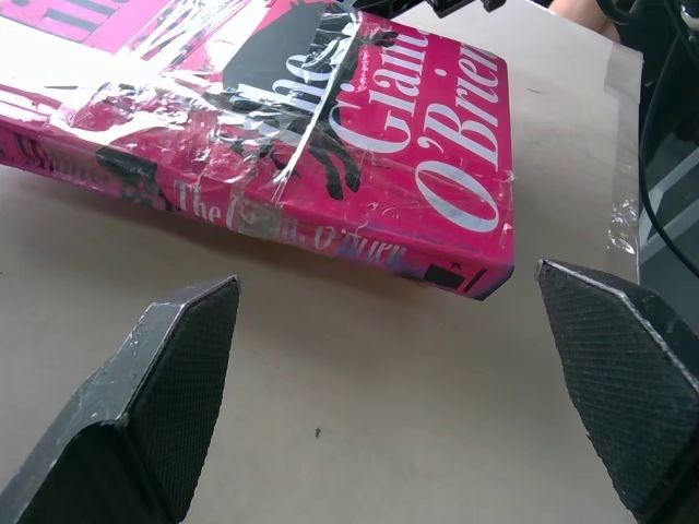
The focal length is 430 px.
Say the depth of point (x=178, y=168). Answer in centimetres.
14.6
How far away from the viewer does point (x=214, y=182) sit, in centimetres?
14.5
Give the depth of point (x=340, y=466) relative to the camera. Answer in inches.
5.7
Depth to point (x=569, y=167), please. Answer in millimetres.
301
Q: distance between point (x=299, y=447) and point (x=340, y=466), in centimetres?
1.5
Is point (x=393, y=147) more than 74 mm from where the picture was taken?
yes
